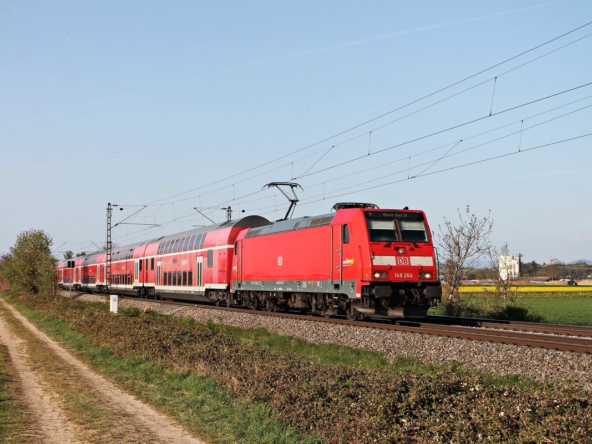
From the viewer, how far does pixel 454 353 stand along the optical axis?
14.0 metres

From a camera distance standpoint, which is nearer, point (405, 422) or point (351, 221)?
point (405, 422)

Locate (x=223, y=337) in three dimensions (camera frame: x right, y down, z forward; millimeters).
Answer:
(-1913, 3070, 15936)

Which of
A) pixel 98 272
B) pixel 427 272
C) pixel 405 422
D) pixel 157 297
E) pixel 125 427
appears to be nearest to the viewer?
pixel 405 422

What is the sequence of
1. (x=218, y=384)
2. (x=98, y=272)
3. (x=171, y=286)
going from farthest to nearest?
(x=98, y=272)
(x=171, y=286)
(x=218, y=384)

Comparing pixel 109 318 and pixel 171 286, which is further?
pixel 171 286

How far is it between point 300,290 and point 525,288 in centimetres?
6078

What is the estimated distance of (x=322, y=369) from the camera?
10.1 meters

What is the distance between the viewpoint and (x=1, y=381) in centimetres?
1272

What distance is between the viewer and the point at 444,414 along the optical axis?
23.3ft

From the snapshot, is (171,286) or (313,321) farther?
(171,286)

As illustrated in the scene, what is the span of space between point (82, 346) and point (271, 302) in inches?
405

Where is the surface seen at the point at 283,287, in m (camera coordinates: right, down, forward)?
(-0.54, 2.78, 25.34)

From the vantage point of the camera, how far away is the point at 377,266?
19.7 meters

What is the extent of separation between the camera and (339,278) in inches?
837

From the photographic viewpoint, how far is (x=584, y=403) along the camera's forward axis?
6724 mm

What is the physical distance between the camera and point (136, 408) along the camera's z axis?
33.0 feet

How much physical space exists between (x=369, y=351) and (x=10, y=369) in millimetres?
8740

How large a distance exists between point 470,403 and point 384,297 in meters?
12.8

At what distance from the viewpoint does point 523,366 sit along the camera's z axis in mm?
12314

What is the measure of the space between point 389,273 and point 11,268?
51.3m

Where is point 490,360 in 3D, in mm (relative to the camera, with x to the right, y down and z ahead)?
(4248, 3031, 13150)

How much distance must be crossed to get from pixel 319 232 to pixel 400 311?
177 inches
